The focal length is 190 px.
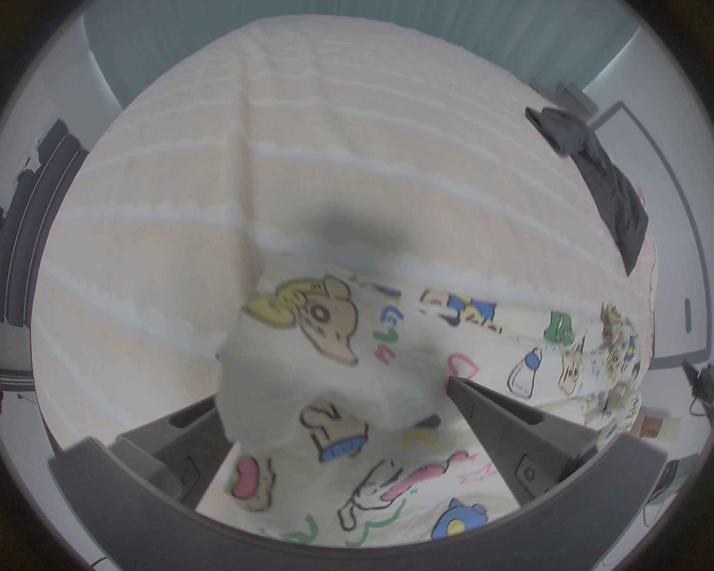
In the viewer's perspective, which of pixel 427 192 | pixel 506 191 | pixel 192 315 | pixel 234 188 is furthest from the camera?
pixel 506 191

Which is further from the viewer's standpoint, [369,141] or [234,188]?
[369,141]

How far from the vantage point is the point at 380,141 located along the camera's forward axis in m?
0.14

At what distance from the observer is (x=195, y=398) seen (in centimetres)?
7.9

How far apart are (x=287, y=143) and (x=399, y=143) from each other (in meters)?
0.09

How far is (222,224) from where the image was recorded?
4.04 inches

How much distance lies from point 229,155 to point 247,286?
0.362 ft

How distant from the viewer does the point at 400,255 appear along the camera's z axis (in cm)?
11.7

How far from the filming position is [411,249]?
4.71 inches

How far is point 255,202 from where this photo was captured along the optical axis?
11.0 centimetres

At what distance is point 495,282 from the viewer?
126mm

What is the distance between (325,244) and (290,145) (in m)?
0.09

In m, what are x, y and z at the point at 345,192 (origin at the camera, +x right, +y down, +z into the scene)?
(-0.008, -0.062, 0.121)

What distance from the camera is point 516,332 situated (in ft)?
0.36

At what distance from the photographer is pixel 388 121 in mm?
148

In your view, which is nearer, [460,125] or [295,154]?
[295,154]

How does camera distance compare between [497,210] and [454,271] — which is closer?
[454,271]

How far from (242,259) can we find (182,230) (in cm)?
5.5

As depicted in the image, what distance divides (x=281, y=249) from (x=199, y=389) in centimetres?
9.3

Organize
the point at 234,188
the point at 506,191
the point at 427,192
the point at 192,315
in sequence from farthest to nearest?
1. the point at 506,191
2. the point at 427,192
3. the point at 234,188
4. the point at 192,315

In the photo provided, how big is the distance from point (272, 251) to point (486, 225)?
0.16 meters

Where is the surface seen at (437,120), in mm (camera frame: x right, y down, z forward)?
(91, -185, 163)

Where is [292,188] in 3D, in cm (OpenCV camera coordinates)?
(-4.3, -6.5, 11.6)
